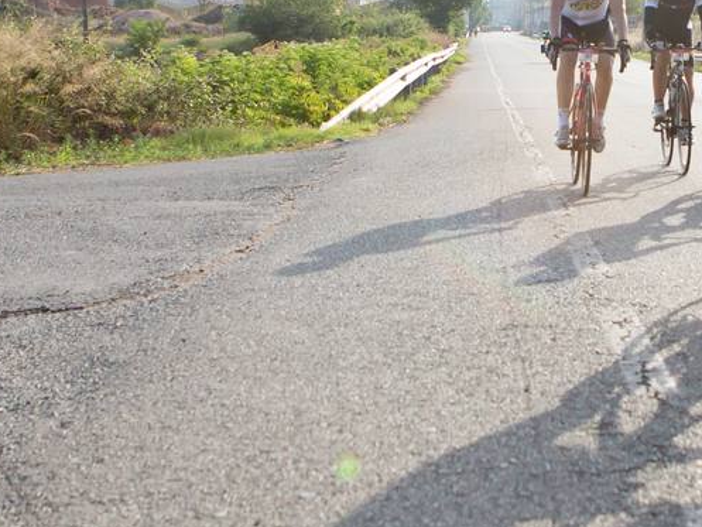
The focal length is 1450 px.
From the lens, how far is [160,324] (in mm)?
5985

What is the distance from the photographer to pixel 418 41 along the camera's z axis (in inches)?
2809

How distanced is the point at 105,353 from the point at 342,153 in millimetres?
9641

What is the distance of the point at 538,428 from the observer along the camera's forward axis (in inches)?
162

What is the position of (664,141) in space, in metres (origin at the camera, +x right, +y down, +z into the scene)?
(2.68, -1.04, 12.13)

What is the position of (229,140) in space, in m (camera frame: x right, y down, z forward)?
(-1.31, -1.40, 16.96)

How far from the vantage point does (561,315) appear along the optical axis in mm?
5729

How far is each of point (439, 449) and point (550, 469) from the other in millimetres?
364

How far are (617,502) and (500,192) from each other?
281 inches

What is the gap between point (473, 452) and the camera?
3.91 m

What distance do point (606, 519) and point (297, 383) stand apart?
5.61 feet

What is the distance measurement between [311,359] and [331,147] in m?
10.9

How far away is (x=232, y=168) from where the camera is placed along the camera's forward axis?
13477 millimetres

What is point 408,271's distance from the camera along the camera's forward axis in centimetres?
698

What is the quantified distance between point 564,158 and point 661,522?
33.9 feet

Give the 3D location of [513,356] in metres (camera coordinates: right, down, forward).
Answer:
(0.57, 0.33, 5.05)

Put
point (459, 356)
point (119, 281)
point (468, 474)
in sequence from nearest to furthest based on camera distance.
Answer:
point (468, 474), point (459, 356), point (119, 281)

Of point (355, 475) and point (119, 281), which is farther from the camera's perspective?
point (119, 281)

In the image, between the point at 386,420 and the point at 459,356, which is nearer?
the point at 386,420

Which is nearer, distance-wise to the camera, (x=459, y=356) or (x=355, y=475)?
(x=355, y=475)

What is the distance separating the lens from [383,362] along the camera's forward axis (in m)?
5.07

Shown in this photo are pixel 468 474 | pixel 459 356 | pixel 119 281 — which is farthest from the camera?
pixel 119 281

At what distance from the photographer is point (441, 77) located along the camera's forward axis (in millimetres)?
41201
